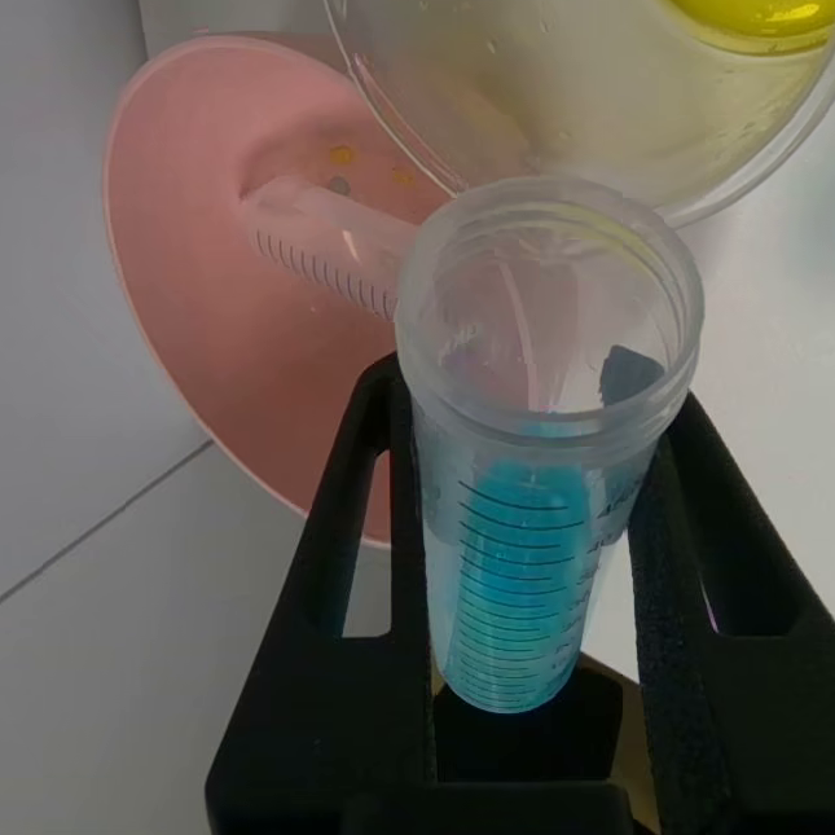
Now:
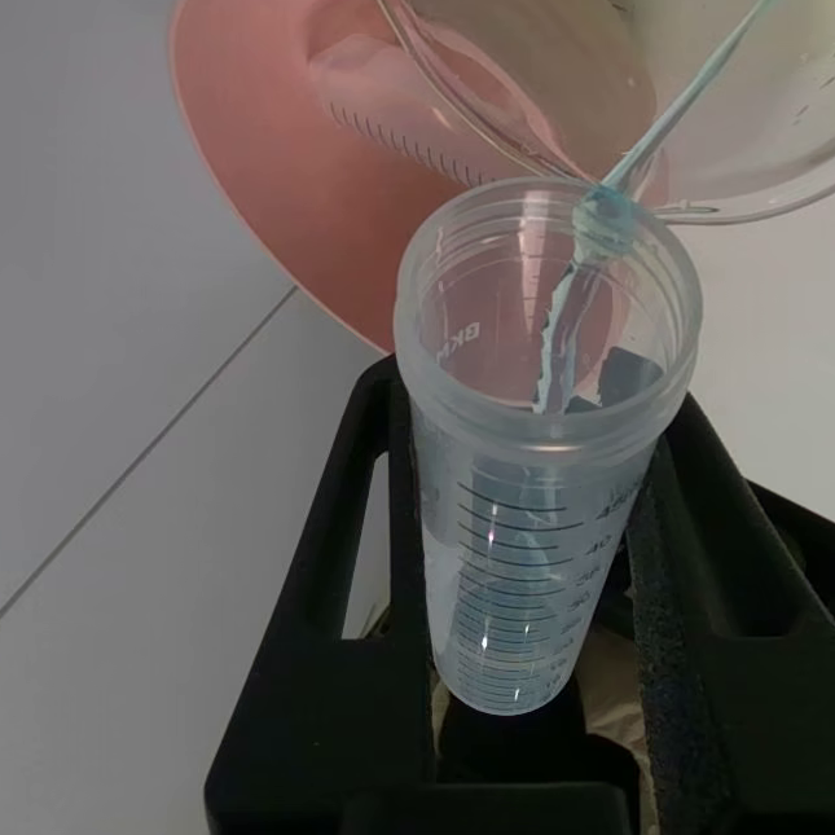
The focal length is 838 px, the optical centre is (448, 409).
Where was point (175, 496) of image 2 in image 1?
[20, 688]
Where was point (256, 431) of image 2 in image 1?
[129, 623]
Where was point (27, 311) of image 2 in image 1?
out of view
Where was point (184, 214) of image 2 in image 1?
[89, 364]
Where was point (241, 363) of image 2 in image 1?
[124, 540]
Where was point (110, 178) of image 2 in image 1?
[17, 310]
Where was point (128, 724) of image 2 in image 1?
out of view
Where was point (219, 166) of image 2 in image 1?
[136, 289]
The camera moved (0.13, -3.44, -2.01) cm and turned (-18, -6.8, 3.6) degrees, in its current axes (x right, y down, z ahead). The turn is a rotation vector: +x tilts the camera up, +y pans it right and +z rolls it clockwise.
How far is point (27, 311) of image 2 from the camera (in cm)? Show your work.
In image 1: out of view, so can't triangulate
Estimated depth ≈ 31.2 cm
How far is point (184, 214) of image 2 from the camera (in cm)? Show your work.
In image 1: (89, 364)
Lens distortion: small
With the camera's turn undone = (89, 364) rotated by (18, 6.8, -3.6) degrees = (173, 115)
Shift in y = 115 - 214 = -99 px
Pixels from centre = 115 - 409 = -294 px
Depth = (focal length * move down - pixels from centre * move ahead) / shift = (838 * (-3.44) - (-294) * (-2.01)) / (-99) = (-2882.72 - 590.94) / (-99) = -3473.66 / (-99) = 35.1 cm
